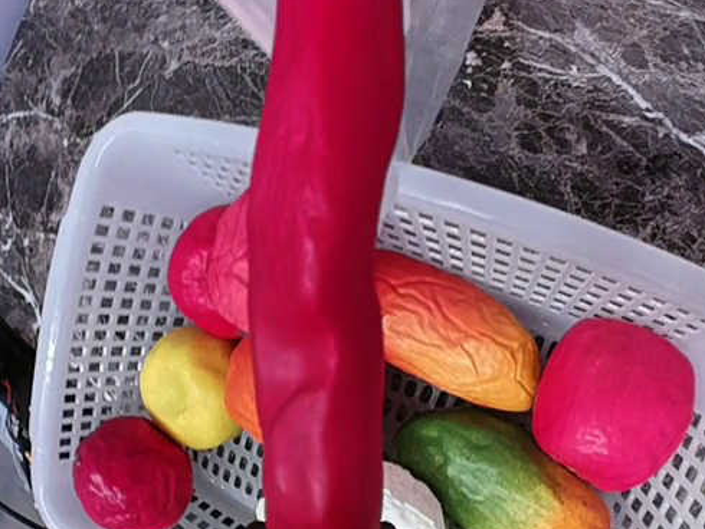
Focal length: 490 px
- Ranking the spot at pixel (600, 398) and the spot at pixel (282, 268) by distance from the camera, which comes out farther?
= spot at pixel (600, 398)
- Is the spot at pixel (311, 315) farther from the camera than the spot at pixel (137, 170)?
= No
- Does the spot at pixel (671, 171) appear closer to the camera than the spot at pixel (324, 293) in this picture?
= No
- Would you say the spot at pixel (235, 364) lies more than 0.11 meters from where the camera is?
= Yes
